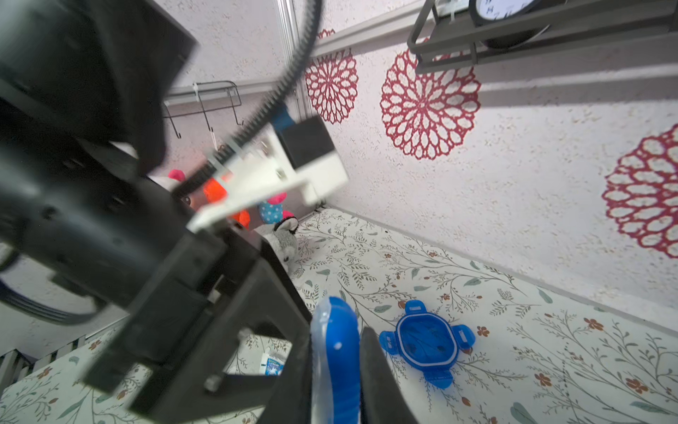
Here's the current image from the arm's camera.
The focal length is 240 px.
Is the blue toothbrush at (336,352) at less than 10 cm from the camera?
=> Yes.
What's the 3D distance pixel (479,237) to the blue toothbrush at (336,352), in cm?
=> 50.4 cm.
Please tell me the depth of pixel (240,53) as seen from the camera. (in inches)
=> 23.4 in.
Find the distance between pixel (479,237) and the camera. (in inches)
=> 19.3 in.
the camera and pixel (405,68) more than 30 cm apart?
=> Yes.
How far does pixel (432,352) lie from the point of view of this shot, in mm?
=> 330 mm.
